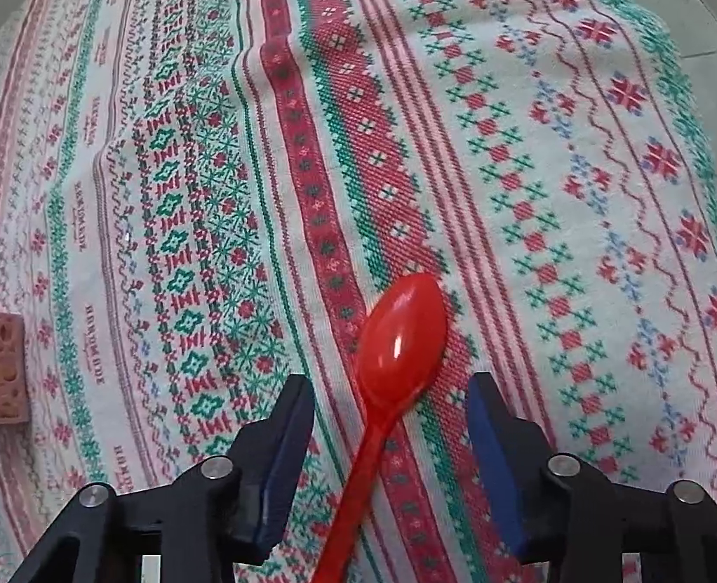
Query: Is the spot at (640,433) farther from the camera than the spot at (549,515), or is it the other way around?
Result: the spot at (640,433)
Query: Find which of the spot at (297,551) and the spot at (607,180) lies farther from the camera.
Result: The spot at (297,551) is deeper.
Query: Is the spot at (661,421) less than 8 cm from the camera?
Result: No.
Query: Give the depth of the spot at (424,386) relative to the camera. Round it.
Result: Maybe 14 cm.
